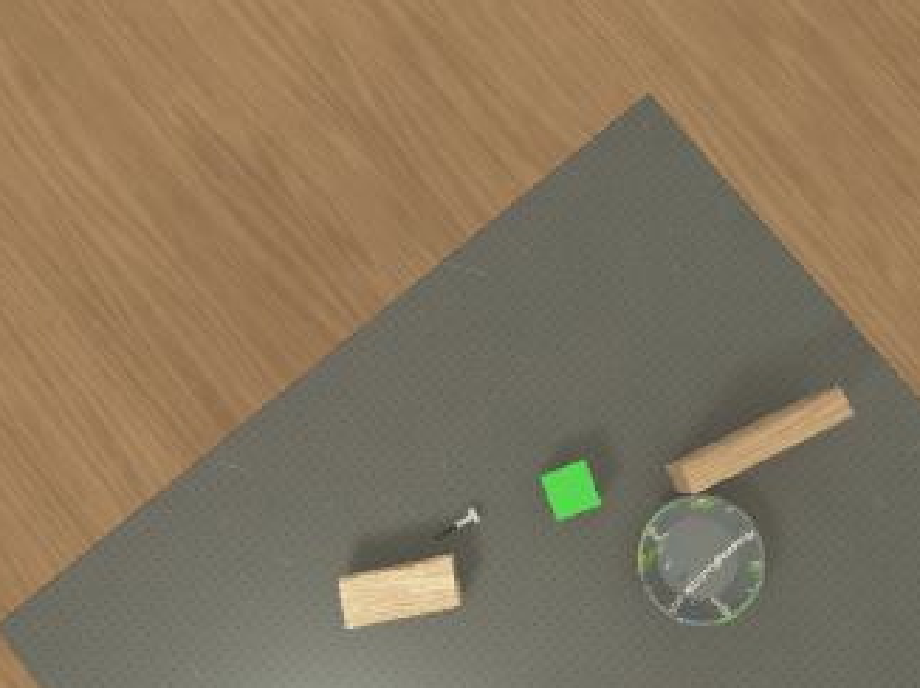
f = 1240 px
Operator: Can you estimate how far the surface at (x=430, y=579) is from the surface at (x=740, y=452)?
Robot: About 28.0 centimeters
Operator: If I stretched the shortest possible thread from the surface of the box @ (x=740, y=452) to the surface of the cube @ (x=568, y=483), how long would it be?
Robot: About 6.8 centimeters
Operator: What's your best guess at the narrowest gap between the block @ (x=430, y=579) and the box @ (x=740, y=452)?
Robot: About 20.3 centimeters
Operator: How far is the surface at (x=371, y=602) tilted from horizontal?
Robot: About 0°
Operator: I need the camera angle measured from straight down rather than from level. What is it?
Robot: About 6°
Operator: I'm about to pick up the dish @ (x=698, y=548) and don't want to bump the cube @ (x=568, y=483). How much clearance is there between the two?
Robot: About 4.4 centimeters
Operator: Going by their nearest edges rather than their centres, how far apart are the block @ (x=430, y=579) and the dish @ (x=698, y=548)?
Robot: About 15.5 centimeters
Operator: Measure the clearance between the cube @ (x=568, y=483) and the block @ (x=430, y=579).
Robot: About 9.5 centimeters
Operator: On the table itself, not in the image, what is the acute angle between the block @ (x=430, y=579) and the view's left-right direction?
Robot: About 11°
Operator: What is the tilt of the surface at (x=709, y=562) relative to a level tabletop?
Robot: About 0°
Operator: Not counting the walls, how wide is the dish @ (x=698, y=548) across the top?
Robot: About 10.3 centimeters
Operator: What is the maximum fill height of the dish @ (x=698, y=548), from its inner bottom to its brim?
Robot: About 2.4 centimeters
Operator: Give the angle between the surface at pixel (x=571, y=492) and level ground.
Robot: About 0°
